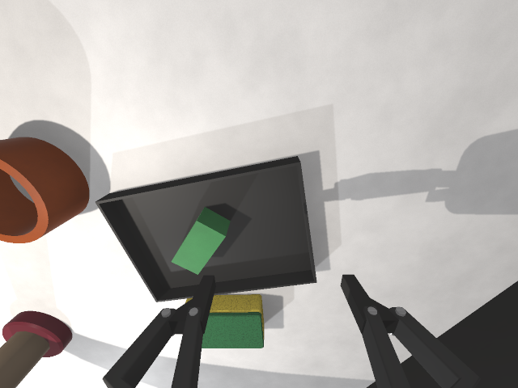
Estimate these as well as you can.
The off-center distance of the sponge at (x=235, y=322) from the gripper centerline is 4.4 cm to the left.
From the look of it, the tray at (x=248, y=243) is 24.7 cm from the camera.
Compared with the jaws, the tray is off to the left.
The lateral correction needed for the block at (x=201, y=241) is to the left.
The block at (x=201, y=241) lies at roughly 21.2 cm from the camera.
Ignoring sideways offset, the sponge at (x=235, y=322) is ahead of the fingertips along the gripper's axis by 6.9 cm.
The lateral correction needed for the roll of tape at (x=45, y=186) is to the left.
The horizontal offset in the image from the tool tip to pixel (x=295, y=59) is 1.6 cm to the right.
